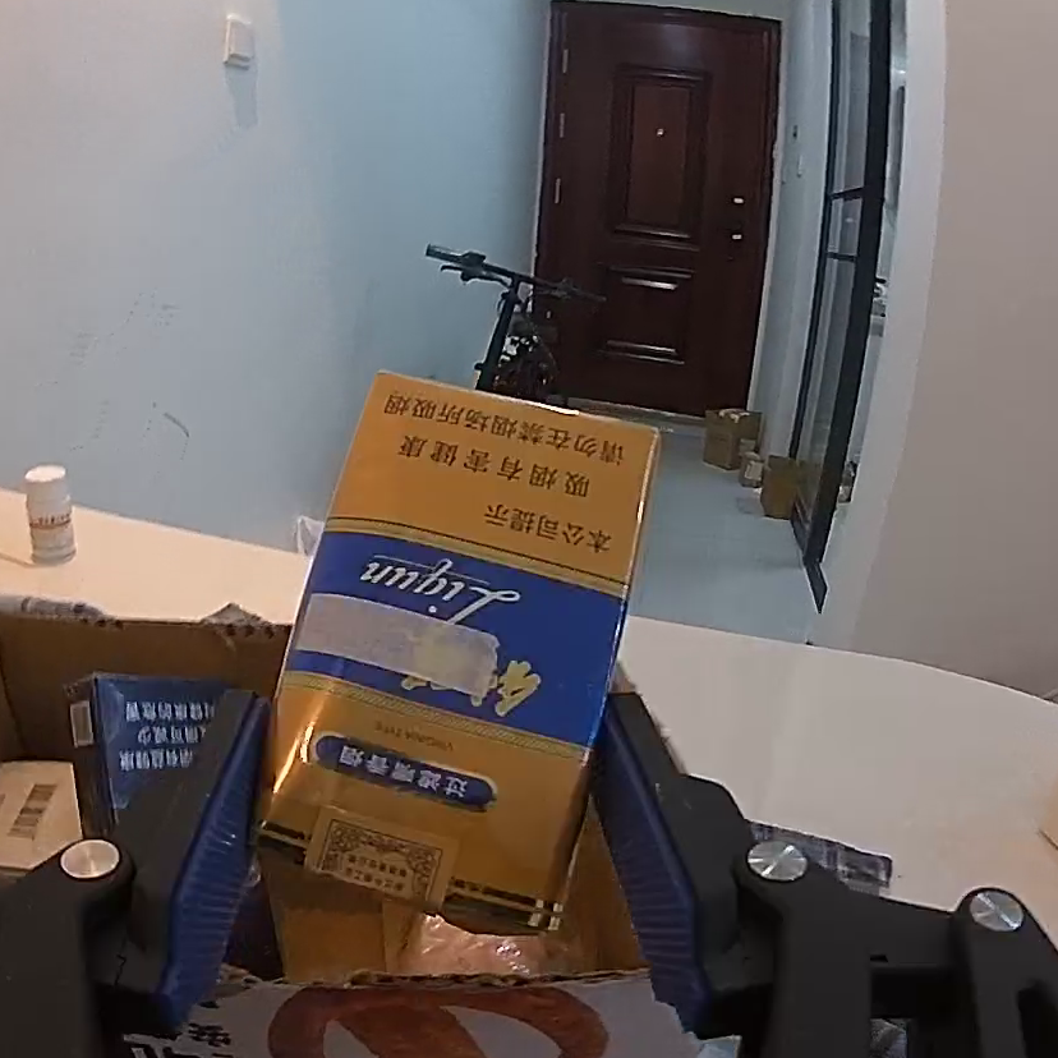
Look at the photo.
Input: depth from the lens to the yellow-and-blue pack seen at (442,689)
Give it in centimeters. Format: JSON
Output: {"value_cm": 10.9}
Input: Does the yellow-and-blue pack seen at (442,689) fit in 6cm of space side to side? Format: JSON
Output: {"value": true}
